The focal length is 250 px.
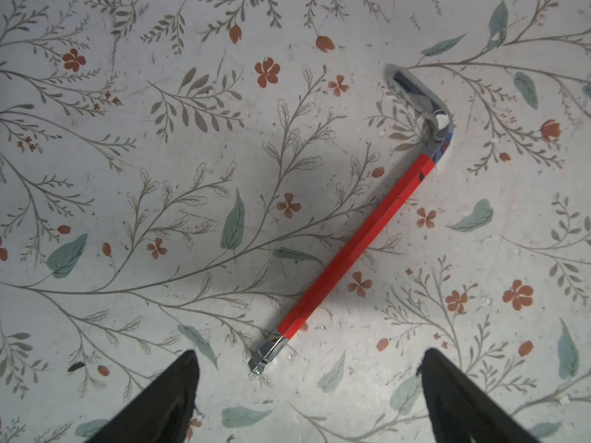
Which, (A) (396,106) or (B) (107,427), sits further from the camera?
(A) (396,106)

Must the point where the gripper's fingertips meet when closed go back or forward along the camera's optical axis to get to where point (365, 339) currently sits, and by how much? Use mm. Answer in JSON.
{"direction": "forward", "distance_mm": 54}

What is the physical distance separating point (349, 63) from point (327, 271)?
4.74 inches

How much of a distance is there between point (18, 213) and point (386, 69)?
25.1cm

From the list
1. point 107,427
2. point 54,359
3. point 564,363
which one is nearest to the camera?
point 107,427

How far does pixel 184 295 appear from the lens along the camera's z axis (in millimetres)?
161

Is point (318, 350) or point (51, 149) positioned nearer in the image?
point (318, 350)

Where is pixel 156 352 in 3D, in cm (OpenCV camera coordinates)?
(-8.7, 7.7, 16.2)

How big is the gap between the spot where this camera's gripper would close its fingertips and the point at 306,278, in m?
0.06

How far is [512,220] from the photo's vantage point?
14.0 centimetres

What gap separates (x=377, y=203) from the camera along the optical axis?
0.491 feet

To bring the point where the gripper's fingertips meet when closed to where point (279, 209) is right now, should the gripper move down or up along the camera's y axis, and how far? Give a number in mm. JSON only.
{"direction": "up", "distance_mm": 58}

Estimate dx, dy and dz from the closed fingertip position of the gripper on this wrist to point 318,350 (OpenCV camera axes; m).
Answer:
(0.009, 0.023, 0.057)

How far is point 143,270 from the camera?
0.16 metres

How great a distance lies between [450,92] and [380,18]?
6.1 centimetres

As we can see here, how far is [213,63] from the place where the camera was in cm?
16.2

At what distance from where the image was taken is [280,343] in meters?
0.15

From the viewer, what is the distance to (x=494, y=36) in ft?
0.47

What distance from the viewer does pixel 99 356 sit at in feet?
0.54

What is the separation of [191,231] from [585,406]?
0.831ft

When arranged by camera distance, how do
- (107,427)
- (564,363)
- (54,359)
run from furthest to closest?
(54,359) > (564,363) > (107,427)

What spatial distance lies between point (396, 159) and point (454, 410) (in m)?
0.12

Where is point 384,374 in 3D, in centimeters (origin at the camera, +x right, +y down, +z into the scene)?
(5.4, 8.6, 14.7)

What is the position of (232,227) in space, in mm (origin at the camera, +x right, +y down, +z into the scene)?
(-39, 4, 158)

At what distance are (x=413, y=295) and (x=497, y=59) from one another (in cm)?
14.3

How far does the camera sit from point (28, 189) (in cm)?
17.3

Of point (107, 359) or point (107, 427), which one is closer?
point (107, 427)
